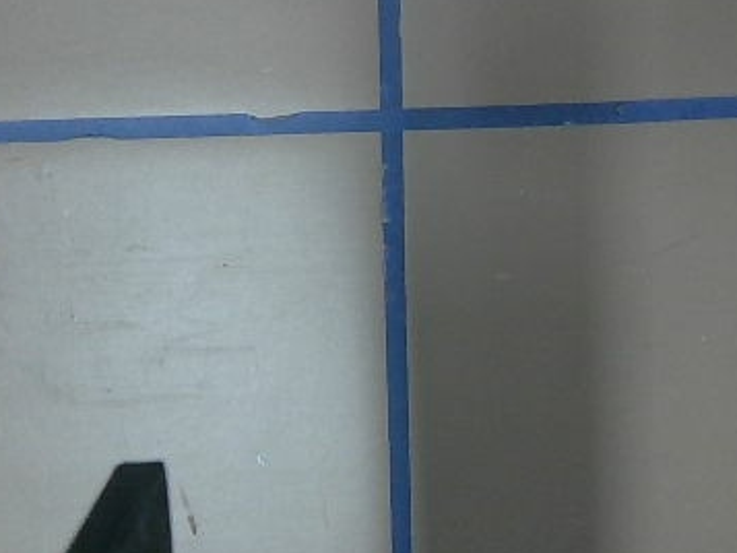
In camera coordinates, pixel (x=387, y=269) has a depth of 43.9 cm.
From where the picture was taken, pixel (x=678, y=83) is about 42.2 cm away.
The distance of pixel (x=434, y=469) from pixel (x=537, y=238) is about 12.0 cm.
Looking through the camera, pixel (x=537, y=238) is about 43.5 cm away.
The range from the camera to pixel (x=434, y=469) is 45.7 cm.
